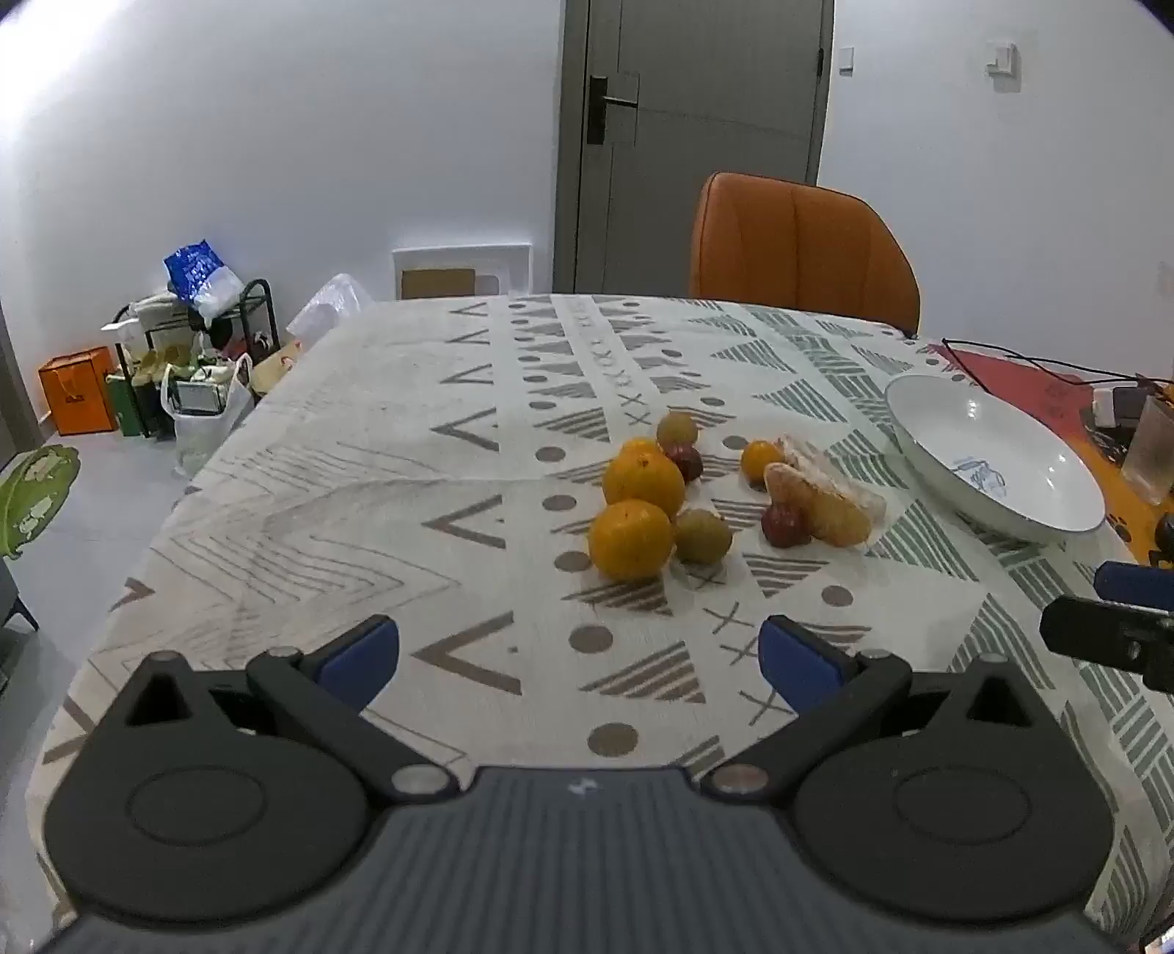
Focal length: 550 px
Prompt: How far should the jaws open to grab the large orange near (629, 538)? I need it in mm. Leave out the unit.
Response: 39

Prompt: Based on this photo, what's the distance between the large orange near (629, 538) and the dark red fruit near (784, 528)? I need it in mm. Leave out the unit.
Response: 90

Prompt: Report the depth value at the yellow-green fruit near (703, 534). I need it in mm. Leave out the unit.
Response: 258

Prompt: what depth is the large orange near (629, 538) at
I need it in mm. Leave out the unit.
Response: 241

